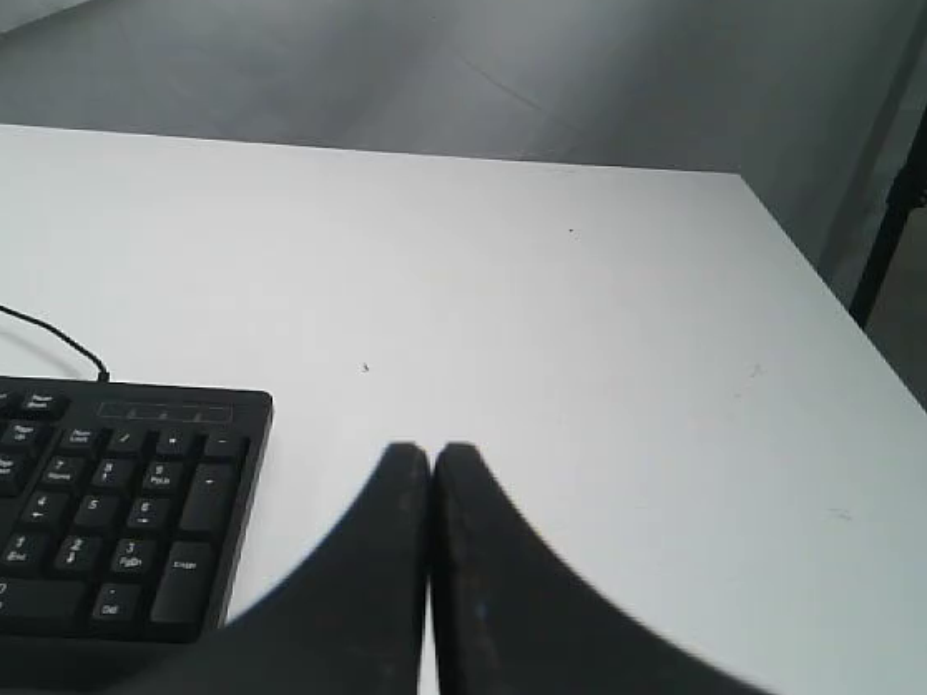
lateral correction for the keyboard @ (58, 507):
left
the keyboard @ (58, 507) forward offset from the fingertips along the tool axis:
16.8 centimeters
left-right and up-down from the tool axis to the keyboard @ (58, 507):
13.6 centimeters left; 10.3 centimeters down
